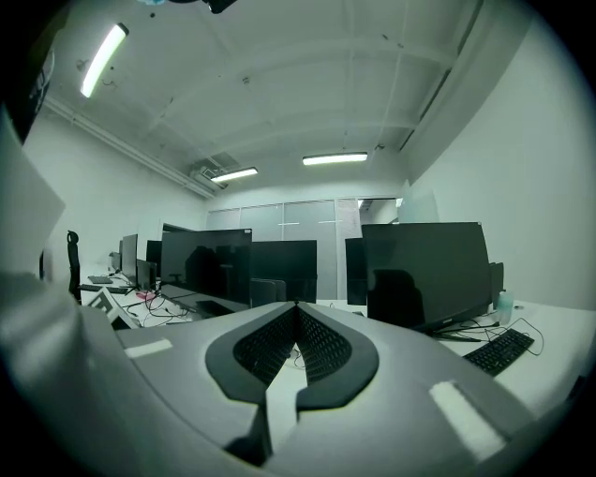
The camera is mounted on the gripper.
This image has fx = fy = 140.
[INFO] closer: pixel 369,307 or pixel 322,258: Pixel 369,307.
[INFO] greater camera distance (pixel 405,197, pixel 290,241): Pixel 405,197.
[INFO] pixel 235,139 vs pixel 259,272 closest: Pixel 259,272.
[INFO] camera depth of pixel 300,194: 3.07 meters.
